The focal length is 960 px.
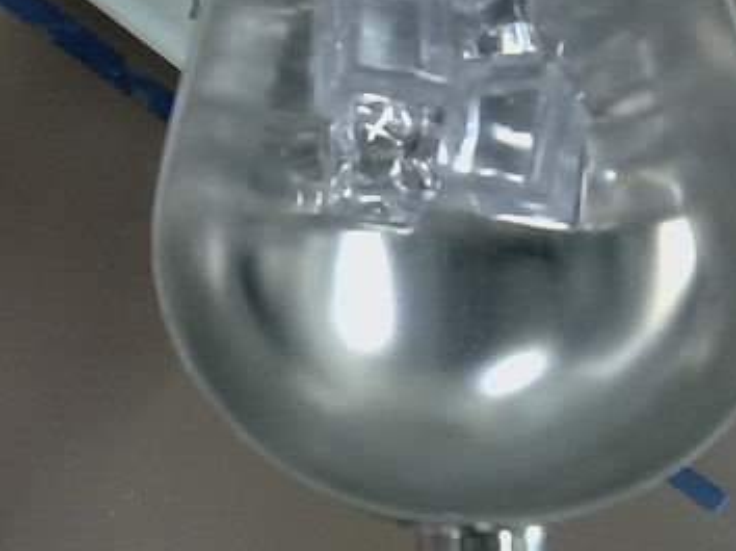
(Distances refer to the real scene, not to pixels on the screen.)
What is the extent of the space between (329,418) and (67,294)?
0.688 feet

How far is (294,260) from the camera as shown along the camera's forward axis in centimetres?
15.8

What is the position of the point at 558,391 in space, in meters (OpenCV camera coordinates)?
(0.029, 0.018, 0.146)

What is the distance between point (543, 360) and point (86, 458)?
0.241 meters

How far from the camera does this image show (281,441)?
0.145 meters

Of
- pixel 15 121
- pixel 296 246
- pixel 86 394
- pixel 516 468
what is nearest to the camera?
pixel 516 468

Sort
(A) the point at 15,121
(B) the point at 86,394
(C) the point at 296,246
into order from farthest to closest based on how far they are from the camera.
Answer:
(B) the point at 86,394
(A) the point at 15,121
(C) the point at 296,246

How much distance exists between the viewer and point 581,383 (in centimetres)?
14.6

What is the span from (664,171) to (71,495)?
26.1cm

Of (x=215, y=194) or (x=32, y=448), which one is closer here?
(x=215, y=194)

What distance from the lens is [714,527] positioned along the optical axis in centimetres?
36.9

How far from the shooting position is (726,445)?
36.2 cm

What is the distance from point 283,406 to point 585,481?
4.7 centimetres

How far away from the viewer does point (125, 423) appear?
343 mm

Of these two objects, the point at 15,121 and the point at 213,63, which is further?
the point at 15,121

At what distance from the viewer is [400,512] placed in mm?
132

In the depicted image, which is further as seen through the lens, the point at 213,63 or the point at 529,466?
the point at 213,63

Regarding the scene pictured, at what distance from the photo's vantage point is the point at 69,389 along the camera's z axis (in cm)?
33.9

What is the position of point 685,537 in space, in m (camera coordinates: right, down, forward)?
(0.125, 0.103, 0.369)

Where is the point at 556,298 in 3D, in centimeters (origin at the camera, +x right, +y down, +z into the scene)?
(3.0, 0.4, 15.1)

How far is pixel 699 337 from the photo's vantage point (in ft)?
0.495
